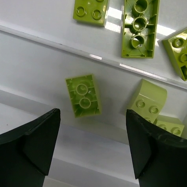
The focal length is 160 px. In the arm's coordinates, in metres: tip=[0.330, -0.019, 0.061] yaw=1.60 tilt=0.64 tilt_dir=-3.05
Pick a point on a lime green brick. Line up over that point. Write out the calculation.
Lime green brick: pixel (83, 95)
Spot straight below the gripper: (94, 104)
Error right in the image: about -0.013 m
Error up in the image: about 0.010 m
Image right, in the arm's axes = (cos(yaw), sin(yaw)) = (cos(1.60), sin(1.60)) = (-0.029, 1.000)
Image up, in the arm's axes = (-sin(yaw), cos(yaw)) = (-1.000, -0.029)
Move = error right * image right + error up * image up = -0.013 * (-0.029, 1.000) + 0.010 * (-1.000, -0.029) = (-0.010, -0.013) m
Goal = tip + move = (0.330, -0.019) + (-0.010, -0.013) = (0.320, -0.032) m
Distance to move = sqrt((-0.010)^2 + (-0.013)^2) = 0.016 m
Lined up already (within 0.02 m)? 0.016 < 0.02, so yes
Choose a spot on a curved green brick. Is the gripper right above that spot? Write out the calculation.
Curved green brick: pixel (148, 99)
Spot straight below the gripper: (94, 104)
Error right in the image: about 0.059 m
Error up in the image: about 0.006 m
Image right, in the arm's axes = (cos(yaw), sin(yaw)) = (cos(1.60), sin(1.60)) = (-0.029, 1.000)
Image up, in the arm's axes = (-sin(yaw), cos(yaw)) = (-1.000, -0.029)
Move = error right * image right + error up * image up = 0.059 * (-0.029, 1.000) + 0.006 * (-1.000, -0.029) = (-0.008, 0.059) m
Goal = tip + move = (0.330, -0.019) + (-0.008, 0.059) = (0.322, 0.040) m
Distance to move = sqrt((-0.008)^2 + 0.059^2) = 0.060 m
Lined up (within 0.02 m)? 0.060 >= 0.02, so no
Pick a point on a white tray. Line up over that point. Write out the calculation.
White tray: pixel (34, 36)
Spot straight below the gripper: (94, 104)
Error right in the image: about -0.072 m
Error up in the image: about 0.076 m
Image right, in the arm's axes = (cos(yaw), sin(yaw)) = (cos(1.60), sin(1.60)) = (-0.029, 1.000)
Image up, in the arm's axes = (-sin(yaw), cos(yaw)) = (-1.000, -0.029)
Move = error right * image right + error up * image up = -0.072 * (-0.029, 1.000) + 0.076 * (-1.000, -0.029) = (-0.074, -0.074) m
Goal = tip + move = (0.330, -0.019) + (-0.074, -0.074) = (0.256, -0.093) m
Distance to move = sqrt((-0.074)^2 + (-0.074)^2) = 0.105 m
Lined up already (within 0.02 m)? 0.105 >= 0.02, so no
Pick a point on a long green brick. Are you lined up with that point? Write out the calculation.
Long green brick: pixel (138, 26)
Spot straight below the gripper: (94, 104)
Error right in the image: about 0.045 m
Error up in the image: about 0.082 m
Image right, in the arm's axes = (cos(yaw), sin(yaw)) = (cos(1.60), sin(1.60)) = (-0.029, 1.000)
Image up, in the arm's axes = (-sin(yaw), cos(yaw)) = (-1.000, -0.029)
Move = error right * image right + error up * image up = 0.045 * (-0.029, 1.000) + 0.082 * (-1.000, -0.029) = (-0.083, 0.043) m
Goal = tip + move = (0.330, -0.019) + (-0.083, 0.043) = (0.247, 0.024) m
Distance to move = sqrt((-0.083)^2 + 0.043^2) = 0.093 m
Lined up (within 0.02 m)? 0.093 >= 0.02, so no
